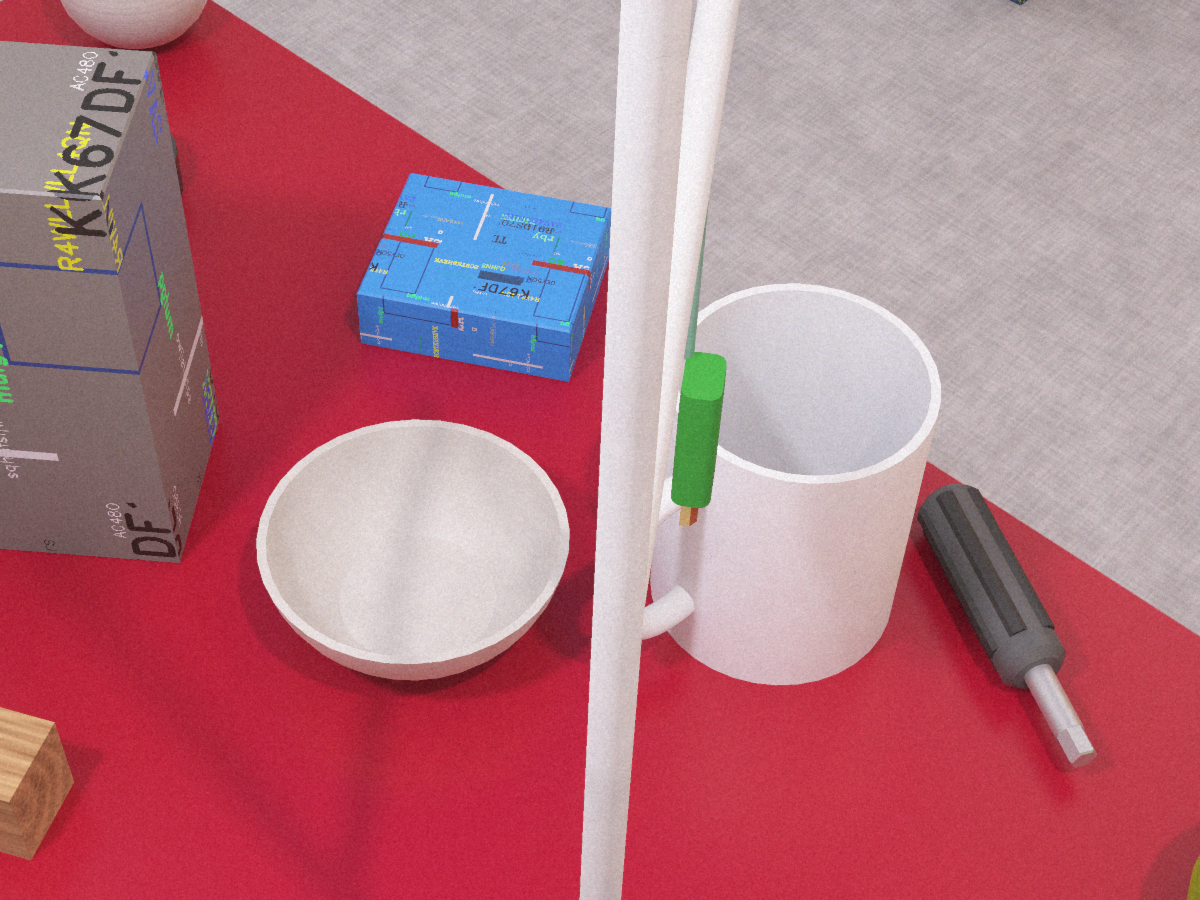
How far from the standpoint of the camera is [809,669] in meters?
0.63

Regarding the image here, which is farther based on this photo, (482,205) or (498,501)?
(482,205)

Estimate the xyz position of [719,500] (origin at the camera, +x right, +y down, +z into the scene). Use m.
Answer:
(0.036, 0.015, 0.581)

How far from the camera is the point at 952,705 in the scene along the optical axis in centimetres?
63.6

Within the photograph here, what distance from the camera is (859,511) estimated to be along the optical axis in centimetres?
57.6

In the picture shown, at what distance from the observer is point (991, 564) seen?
2.115ft

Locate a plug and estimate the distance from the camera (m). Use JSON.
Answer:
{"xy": [697, 433], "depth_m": 0.480}

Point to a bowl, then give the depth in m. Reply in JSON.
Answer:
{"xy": [413, 547], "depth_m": 0.667}

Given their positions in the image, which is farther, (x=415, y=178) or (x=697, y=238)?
(x=415, y=178)

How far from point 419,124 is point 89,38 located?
945mm

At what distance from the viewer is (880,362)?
62.1cm

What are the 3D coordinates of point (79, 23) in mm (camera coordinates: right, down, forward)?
(-220, -180, 822)

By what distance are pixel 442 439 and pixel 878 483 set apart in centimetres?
16.4

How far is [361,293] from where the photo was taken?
71.5 cm

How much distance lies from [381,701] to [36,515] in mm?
133

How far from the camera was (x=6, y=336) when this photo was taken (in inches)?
23.02

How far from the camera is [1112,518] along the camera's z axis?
4.931 ft

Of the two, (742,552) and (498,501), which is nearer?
(742,552)

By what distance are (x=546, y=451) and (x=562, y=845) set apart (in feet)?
0.53
